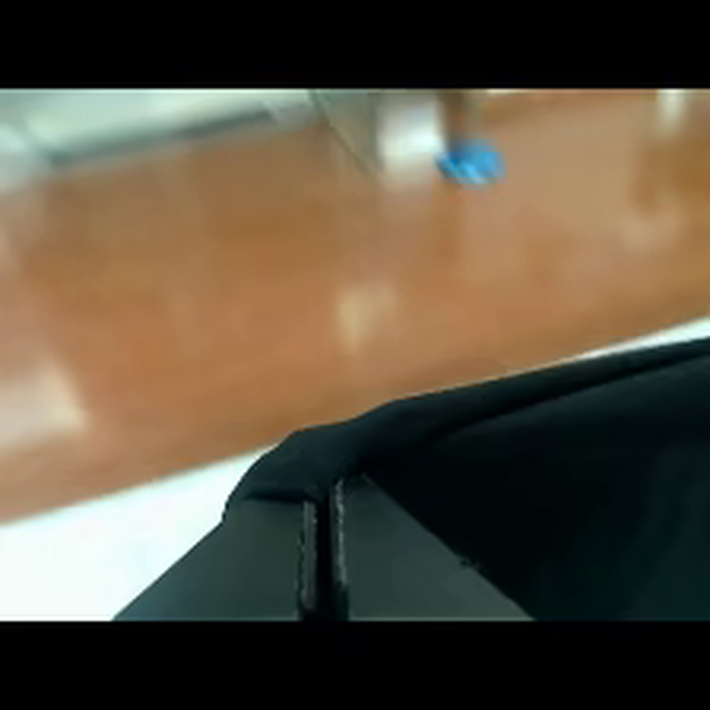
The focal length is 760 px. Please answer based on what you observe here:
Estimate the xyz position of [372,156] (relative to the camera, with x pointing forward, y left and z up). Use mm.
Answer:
(1459, -80, 404)

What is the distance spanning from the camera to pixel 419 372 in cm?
103.0

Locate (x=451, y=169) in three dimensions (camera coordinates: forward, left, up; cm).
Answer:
(140.3, -22.3, 36.5)

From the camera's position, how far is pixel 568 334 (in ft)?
3.494

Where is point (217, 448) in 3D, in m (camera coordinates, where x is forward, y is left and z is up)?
(0.954, 0.142, -0.102)

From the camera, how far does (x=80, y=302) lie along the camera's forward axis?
118.2 centimetres

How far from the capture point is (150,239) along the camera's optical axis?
1297 mm

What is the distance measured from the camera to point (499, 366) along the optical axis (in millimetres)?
1028

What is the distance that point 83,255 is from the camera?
4.176ft

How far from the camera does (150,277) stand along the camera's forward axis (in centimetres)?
121.7

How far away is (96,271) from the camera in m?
1.238

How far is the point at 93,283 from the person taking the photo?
1.215m
